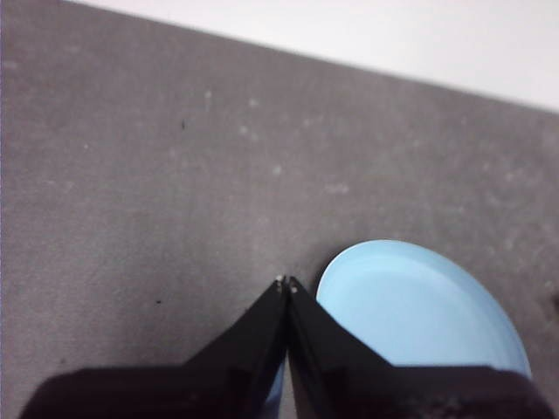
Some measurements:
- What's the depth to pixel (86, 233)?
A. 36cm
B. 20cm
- A
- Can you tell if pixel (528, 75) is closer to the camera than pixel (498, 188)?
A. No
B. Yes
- A
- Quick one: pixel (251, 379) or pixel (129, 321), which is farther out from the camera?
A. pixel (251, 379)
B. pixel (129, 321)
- B
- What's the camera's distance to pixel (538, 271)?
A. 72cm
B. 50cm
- B
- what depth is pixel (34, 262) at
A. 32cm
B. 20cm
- A
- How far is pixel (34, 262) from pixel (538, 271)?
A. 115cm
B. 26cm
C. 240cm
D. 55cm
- D
